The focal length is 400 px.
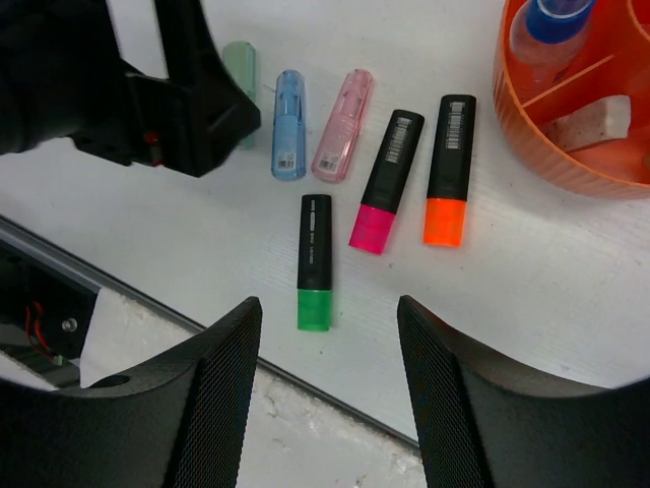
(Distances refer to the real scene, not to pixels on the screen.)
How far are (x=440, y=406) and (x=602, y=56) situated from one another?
0.589 feet

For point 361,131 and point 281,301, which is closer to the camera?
point 361,131

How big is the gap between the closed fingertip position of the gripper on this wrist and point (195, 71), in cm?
13.3

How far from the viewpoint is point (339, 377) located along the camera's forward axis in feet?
1.036

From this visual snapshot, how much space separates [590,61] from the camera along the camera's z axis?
0.188 m

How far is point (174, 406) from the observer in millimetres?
69

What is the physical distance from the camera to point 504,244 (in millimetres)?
277

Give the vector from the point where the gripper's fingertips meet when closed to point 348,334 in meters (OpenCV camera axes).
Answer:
(0.014, 0.048, 0.163)

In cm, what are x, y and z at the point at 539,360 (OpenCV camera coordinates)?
(14.2, 7.5, 27.2)

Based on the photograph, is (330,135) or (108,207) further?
(108,207)

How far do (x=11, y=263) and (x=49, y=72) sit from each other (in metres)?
0.304

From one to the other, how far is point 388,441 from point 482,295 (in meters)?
0.131

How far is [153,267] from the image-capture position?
36.8cm

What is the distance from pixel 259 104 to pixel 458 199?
18.0 centimetres

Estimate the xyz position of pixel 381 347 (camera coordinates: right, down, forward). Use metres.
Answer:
(0.037, 0.074, 0.305)

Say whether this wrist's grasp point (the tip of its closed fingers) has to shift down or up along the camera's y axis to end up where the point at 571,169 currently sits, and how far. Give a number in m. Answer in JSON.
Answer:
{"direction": "up", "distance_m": 0.057}

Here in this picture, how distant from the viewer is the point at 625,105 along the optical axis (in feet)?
0.610

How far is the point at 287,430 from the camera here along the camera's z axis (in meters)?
0.324

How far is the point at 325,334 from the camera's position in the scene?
319 millimetres

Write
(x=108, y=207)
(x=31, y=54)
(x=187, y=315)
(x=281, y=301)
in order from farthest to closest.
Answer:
(x=108, y=207) > (x=187, y=315) > (x=281, y=301) > (x=31, y=54)

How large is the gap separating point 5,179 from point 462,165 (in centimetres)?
46.8

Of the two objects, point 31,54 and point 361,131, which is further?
point 361,131

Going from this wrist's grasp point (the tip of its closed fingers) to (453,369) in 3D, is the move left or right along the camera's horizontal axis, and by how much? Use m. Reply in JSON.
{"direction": "right", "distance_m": 0.027}

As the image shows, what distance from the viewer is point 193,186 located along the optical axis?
1.156 feet

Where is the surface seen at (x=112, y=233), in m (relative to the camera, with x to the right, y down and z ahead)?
(-0.213, -0.016, 0.382)

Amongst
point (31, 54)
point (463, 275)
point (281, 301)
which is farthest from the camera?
point (281, 301)

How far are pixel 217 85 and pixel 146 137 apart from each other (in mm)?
50
